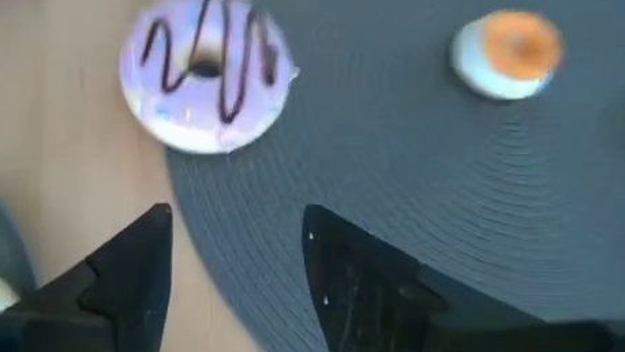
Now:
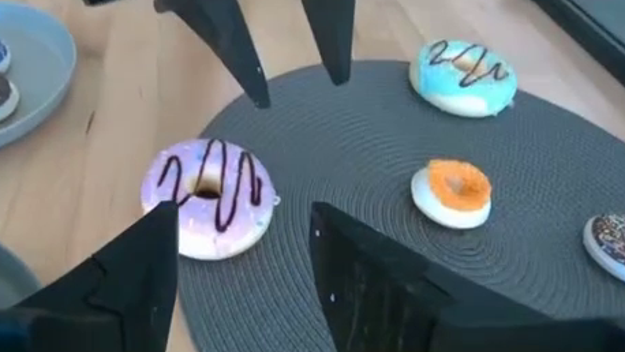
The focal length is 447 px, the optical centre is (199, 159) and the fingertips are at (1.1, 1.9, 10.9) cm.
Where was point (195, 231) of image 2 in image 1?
[194, 124]
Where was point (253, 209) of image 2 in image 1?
[266, 91]
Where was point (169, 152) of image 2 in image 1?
[153, 12]
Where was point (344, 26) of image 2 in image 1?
out of view
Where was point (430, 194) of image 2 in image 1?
[480, 59]
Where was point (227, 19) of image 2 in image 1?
out of view
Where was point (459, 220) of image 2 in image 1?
[512, 90]
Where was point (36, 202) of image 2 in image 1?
out of view
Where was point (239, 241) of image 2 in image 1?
[249, 132]
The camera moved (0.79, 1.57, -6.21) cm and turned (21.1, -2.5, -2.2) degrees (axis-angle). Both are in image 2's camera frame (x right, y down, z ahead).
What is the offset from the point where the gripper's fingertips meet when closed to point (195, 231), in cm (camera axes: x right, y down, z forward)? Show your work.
Match in image 1: (194, 124)
Lens distortion: small
With the camera's turn undone = (194, 124) rotated by (-21.1, 2.5, 2.2) degrees = (212, 293)
Shift in y = 293 − 231 = 62 px
Pixels from centre = 293 − 159 = 134 px
Depth = (focal length × move down − pixels from centre × move ahead) / shift = (447 × 1.57 − 134 × (-6.21)) / 62 = (701.79 − (-832.14)) / 62 = 1533.93 / 62 = 24.7 cm
Right of the camera = (x − centre x) × depth / focal length = (195 − 199) × 24.7 / 447 = -0.2 cm
Down from the camera = (y − centre y) × depth / focal length = (231 − 159) × 24.7 / 447 = 4.0 cm
Offset = (right, down, depth) − fingertips = (-0.2, 4.0, 24.7) − (1.1, 1.9, 10.9) = (-1.3, 2.1, 13.8) cm
If I closed now, would that point be between the fingertips? no
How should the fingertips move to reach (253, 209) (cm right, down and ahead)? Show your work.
Match in image 1: (266, 91)
Lens distortion: small
With the camera's turn undone = (266, 91) rotated by (-21.1, 2.5, 2.2) degrees = (287, 261)
Shift in y = 261 − 209 = 52 px
Pixels from centre = 261 − 159 = 102 px
Depth = (focal length × move down − pixels from centre × move ahead) / shift = (447 × 1.57 − 102 × (-6.21)) / 52 = (701.79 − (-633.42)) / 52 = 1335.21 / 52 = 25.7 cm
Right of the camera = (x − centre x) × depth / focal length = (253 − 199) × 25.7 / 447 = 3.1 cm
Down from the camera = (y − centre y) × depth / focal length = (209 − 159) × 25.7 / 447 = 2.9 cm
Offset = (right, down, depth) − fingertips = (3.1, 2.9, 25.7) − (1.1, 1.9, 10.9) = (2.0, 1.0, 14.8) cm
If I closed now, would that point be between the fingertips? no
